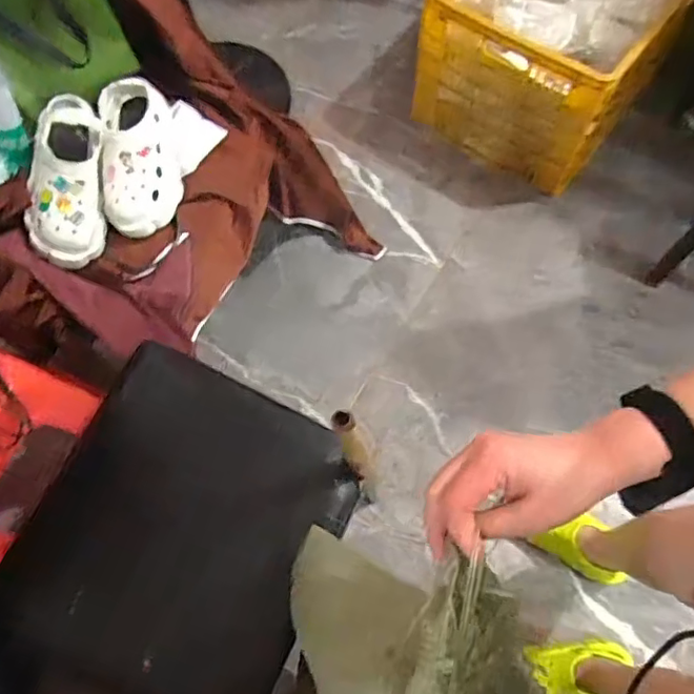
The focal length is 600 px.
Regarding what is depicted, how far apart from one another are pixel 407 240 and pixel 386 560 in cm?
85.0

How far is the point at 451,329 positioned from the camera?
1538mm

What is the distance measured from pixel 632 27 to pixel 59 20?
1338 mm

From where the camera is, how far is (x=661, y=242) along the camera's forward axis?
5.539 ft

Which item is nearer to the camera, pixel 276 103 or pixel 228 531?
pixel 228 531

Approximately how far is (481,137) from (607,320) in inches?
25.68

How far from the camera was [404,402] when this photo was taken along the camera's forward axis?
56.58 inches

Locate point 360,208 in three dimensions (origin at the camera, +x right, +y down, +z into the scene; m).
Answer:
(0.037, -0.392, 1.697)

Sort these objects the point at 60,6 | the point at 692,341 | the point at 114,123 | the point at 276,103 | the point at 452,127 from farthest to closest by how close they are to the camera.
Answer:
the point at 276,103 > the point at 452,127 > the point at 692,341 > the point at 114,123 > the point at 60,6

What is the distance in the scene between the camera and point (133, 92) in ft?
3.527

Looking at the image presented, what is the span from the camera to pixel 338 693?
1.558 ft

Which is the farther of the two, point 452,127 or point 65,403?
point 452,127

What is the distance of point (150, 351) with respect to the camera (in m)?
0.990

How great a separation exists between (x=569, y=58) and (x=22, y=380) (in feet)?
4.282

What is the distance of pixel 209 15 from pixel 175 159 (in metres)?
1.257

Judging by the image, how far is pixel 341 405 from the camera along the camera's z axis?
4.700 feet

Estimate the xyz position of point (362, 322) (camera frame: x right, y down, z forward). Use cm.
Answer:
(3.9, -6.3, 153.2)

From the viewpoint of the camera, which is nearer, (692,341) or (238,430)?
(238,430)

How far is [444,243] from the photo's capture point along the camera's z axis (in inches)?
64.75

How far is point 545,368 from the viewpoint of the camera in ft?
5.008

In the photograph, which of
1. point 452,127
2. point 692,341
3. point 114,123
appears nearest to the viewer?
point 114,123

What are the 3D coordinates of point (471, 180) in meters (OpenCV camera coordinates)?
(0.391, -0.523, 1.877)

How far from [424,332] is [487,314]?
0.583 feet
